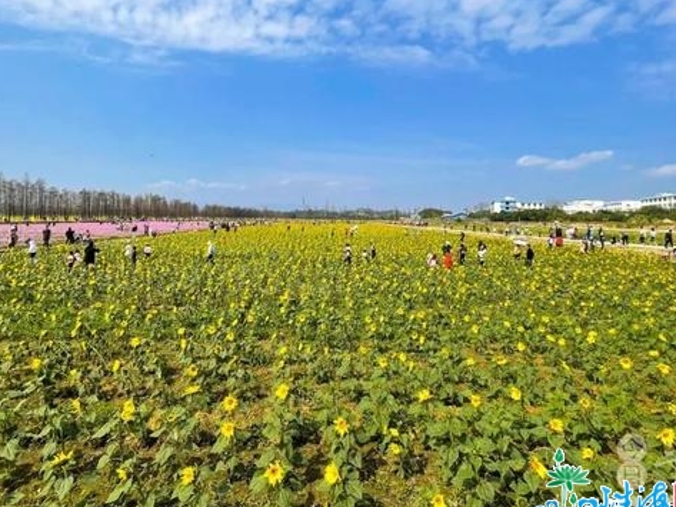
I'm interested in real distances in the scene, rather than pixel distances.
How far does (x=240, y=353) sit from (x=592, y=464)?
623 centimetres

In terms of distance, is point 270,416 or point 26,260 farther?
point 26,260

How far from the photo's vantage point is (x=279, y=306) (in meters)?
14.0

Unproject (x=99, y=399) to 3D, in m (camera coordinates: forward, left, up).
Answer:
(7.48, 3.70, -2.26)

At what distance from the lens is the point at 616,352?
10.0 m

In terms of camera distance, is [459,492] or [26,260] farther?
[26,260]

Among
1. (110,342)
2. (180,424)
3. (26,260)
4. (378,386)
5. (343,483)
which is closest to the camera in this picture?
(343,483)

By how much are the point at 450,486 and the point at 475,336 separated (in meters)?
5.95

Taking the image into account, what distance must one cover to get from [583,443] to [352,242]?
40.3 m

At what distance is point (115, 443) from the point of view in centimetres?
522

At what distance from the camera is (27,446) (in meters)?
6.05

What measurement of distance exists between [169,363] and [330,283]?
10.1 metres

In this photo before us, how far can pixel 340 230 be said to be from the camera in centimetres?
6532

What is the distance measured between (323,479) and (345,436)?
48 cm

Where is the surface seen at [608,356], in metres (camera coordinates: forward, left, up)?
(9.63, -5.37, -2.05)

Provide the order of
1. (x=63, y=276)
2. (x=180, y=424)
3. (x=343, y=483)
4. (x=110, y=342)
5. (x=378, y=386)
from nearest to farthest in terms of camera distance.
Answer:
1. (x=343, y=483)
2. (x=180, y=424)
3. (x=378, y=386)
4. (x=110, y=342)
5. (x=63, y=276)

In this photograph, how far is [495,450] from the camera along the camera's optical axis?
205 inches

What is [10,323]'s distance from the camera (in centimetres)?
1116

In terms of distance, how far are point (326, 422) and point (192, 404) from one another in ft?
6.87

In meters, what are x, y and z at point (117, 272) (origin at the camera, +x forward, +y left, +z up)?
(21.22, 9.73, -0.83)

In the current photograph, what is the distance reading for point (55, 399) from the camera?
7406 mm

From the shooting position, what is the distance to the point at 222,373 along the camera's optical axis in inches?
322

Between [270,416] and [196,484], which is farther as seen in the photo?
[270,416]
